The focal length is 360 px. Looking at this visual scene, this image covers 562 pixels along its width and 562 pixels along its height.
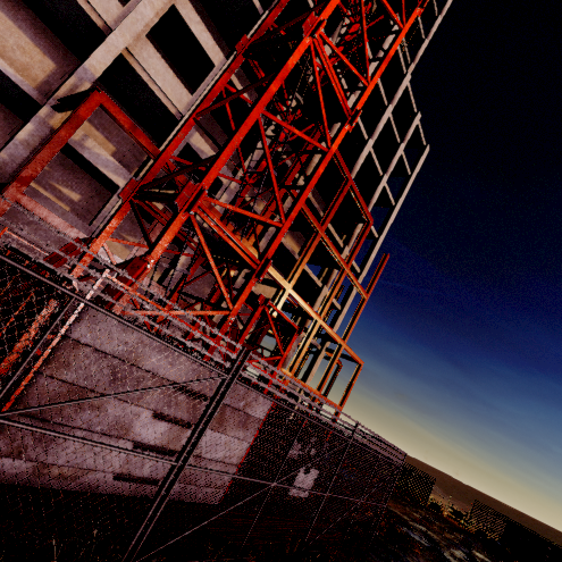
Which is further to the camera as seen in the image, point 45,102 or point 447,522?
point 447,522

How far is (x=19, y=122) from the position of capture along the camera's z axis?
17543 millimetres

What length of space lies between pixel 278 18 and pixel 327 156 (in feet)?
68.3

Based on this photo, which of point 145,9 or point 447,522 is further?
point 447,522

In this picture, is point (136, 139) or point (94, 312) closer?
point (94, 312)

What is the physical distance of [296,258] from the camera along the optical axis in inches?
1051

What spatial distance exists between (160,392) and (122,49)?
1587cm

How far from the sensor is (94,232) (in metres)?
16.5

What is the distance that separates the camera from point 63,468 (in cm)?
494

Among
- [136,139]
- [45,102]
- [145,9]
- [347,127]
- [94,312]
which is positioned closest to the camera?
[94,312]

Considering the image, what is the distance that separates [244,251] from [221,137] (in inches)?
746

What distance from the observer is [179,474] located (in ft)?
13.8

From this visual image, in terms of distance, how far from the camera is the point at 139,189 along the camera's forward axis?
345 inches

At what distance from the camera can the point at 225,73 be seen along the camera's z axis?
9774 mm

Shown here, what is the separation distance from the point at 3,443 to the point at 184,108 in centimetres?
1745

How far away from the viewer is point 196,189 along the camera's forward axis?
717 cm

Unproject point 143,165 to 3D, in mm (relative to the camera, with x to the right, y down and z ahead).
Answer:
(-6310, -5338, 17791)

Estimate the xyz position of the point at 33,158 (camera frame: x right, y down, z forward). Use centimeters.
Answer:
(-728, -360, 1161)

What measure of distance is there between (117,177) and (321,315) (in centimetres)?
1342

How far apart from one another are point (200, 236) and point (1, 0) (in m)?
17.0

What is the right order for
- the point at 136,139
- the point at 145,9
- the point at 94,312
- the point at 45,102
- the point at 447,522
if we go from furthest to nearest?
the point at 447,522 > the point at 145,9 > the point at 45,102 > the point at 136,139 > the point at 94,312

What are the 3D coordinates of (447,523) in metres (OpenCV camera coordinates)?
(13.76, 20.01, 27.89)

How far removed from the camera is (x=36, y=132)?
572 inches
